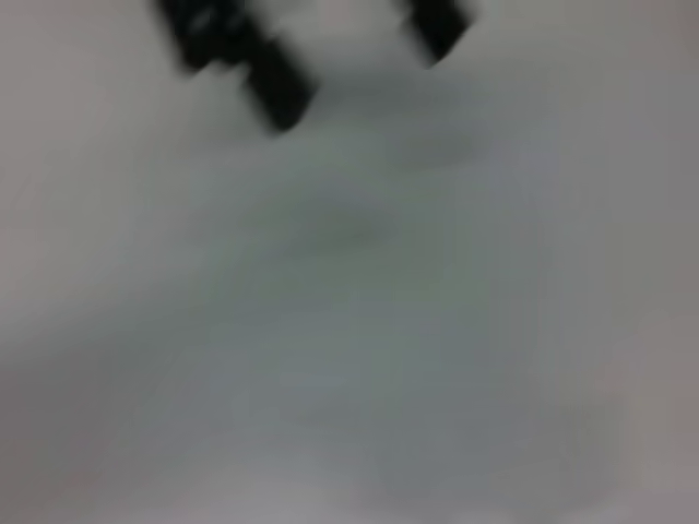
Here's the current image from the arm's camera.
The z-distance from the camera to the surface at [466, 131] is 29 centimetres.
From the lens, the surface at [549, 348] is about 25 centimetres away.
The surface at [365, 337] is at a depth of 25 centimetres.
